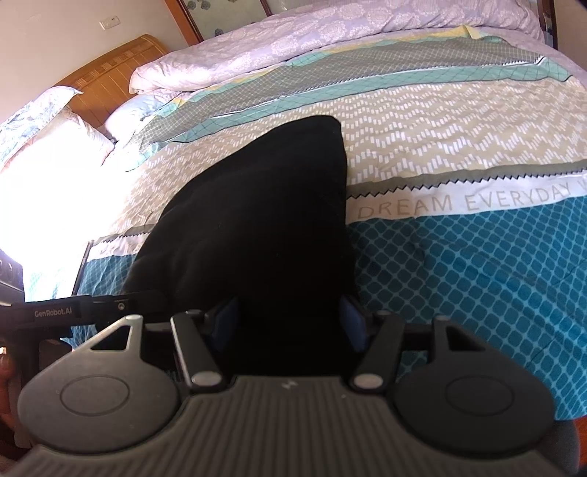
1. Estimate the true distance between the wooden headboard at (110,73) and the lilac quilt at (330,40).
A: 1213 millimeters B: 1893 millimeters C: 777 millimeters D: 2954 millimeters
A
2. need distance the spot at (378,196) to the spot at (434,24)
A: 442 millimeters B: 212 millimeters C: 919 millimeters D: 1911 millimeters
C
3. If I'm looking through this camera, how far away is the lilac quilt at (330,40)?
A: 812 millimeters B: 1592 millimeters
A
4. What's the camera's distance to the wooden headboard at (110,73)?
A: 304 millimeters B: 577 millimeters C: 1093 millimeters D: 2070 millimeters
C
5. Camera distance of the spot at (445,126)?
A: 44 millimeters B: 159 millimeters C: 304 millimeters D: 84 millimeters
C
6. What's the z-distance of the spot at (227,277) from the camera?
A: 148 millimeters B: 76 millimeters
A
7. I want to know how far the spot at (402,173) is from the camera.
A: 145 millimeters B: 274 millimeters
B
